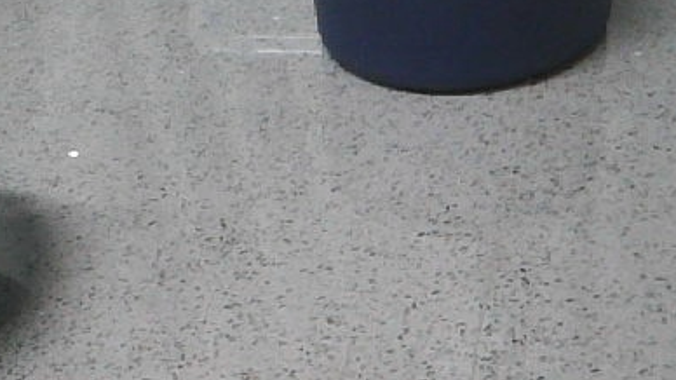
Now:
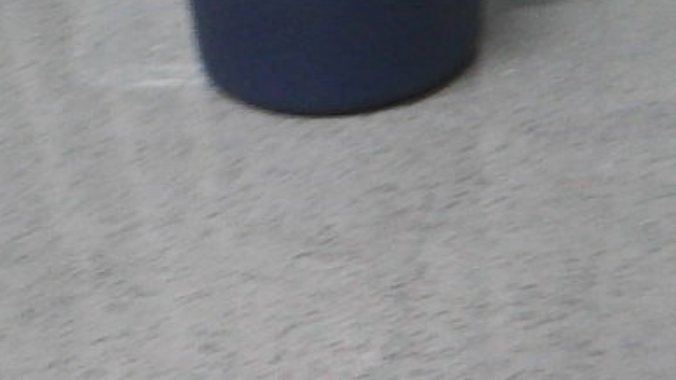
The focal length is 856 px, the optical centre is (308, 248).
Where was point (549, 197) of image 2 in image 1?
out of view
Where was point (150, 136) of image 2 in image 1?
[273, 108]
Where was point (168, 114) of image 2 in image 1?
[290, 86]
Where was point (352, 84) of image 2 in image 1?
[479, 62]
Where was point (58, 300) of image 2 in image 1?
[189, 265]
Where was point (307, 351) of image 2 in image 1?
[433, 329]
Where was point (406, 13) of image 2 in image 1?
out of view
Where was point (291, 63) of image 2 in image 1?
[419, 40]
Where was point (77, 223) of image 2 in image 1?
[205, 191]
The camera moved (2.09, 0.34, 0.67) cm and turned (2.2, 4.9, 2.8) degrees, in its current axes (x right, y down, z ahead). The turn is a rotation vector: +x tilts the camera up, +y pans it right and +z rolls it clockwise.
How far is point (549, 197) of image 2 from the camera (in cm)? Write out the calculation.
Same point in image 1: out of view, so can't triangulate
Estimated depth ~ 36.2 cm
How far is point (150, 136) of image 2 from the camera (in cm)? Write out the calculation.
Same point in image 1: (273, 108)
Lens distortion: small
With the camera's turn undone = (273, 108) rotated by (-2.2, -4.9, -2.8) degrees = (194, 144)
Parallax in x = 194 - 150 = 44 px
Pixels from centre = 194 - 308 = -114 px
Depth = (focal length * move right - pixels from centre * move ahead) / parallax = (856 * 2.09 - (-114) * 0.67) / 44 = (1789.04 - (-76.38)) / 44 = 1865.42 / 44 = 42.4 cm
